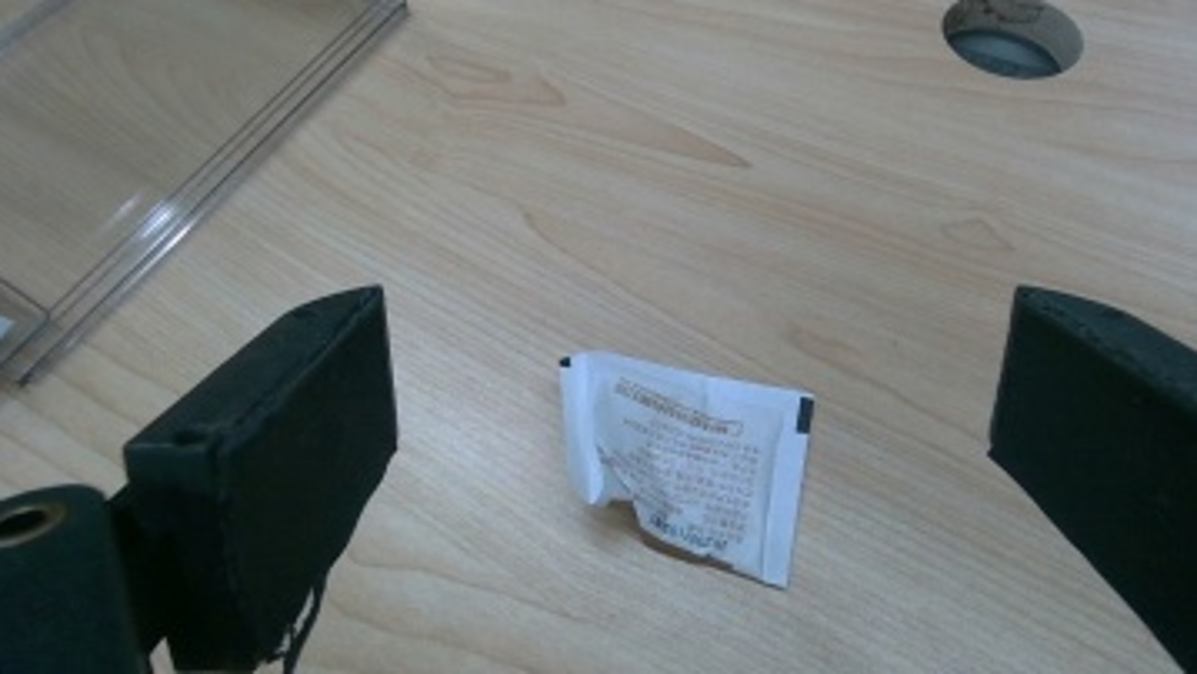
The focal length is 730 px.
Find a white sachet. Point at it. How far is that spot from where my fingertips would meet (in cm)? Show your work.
Where the fingertips would meet: at (689, 315), depth ≈ 11.2 cm
White sachet: at (685, 442), depth ≈ 18.5 cm
Ahead = object depth − fingertip depth = 18.5 − 11.2 = 7.3 cm
Right of the fingertips ≈ 0.5 cm
Down from the fingertips ≈ 3.7 cm
Distance = √(ahead² + right² + down²) = √(7.3² + 0.5² + 3.7²) = 8.2 cm
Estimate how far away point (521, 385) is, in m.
0.202
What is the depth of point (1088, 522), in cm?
7.9
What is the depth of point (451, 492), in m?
0.186
